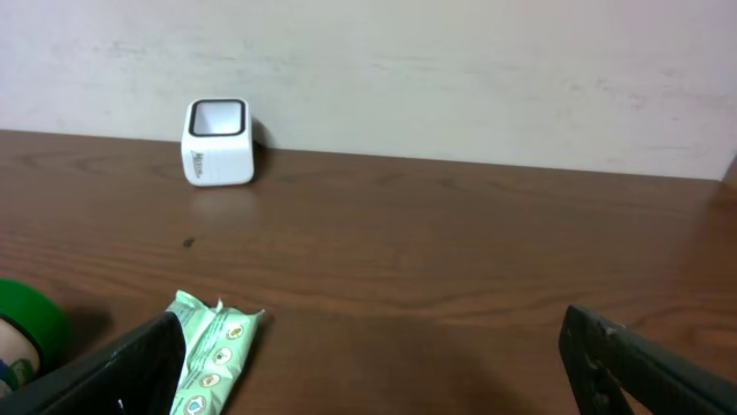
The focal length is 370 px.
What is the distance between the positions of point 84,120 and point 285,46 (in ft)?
1.242

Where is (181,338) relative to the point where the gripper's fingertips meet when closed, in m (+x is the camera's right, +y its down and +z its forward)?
(-0.048, 0.000, 0.002)

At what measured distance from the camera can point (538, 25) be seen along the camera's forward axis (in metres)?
0.506

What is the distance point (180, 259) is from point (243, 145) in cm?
17.3

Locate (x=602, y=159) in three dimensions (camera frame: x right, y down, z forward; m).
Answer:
(0.382, -0.074, 0.596)

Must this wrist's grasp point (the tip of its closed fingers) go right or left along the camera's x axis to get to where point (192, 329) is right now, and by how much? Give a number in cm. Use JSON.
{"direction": "left", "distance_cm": 12.4}

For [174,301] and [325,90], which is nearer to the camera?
[174,301]

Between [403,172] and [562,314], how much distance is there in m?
0.304

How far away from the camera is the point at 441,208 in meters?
0.481

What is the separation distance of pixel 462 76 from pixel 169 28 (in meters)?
0.434

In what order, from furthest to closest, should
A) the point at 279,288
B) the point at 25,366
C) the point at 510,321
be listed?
the point at 279,288
the point at 510,321
the point at 25,366

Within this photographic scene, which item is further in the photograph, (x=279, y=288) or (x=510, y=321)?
(x=279, y=288)

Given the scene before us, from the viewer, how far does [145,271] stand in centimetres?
35.3

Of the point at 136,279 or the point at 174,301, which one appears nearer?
the point at 174,301

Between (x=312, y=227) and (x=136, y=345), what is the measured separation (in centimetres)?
35.0

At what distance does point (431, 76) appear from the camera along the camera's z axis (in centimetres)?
55.0

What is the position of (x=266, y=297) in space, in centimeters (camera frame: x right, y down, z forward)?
(-8.8, 8.2, 33.2)

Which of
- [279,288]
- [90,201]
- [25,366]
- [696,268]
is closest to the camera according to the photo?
[25,366]

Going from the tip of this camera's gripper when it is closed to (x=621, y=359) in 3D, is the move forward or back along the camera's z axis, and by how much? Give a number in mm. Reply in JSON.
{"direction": "back", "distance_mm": 24}

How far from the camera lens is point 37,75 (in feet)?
1.946

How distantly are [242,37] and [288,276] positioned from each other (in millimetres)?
377

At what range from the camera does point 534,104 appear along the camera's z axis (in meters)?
0.559

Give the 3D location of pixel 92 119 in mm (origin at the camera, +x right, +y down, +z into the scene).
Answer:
(-460, -146, 625)

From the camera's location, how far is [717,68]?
0.514m

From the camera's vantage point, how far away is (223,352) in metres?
0.256

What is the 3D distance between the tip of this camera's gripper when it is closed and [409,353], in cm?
21.2

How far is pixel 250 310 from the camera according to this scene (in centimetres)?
31.8
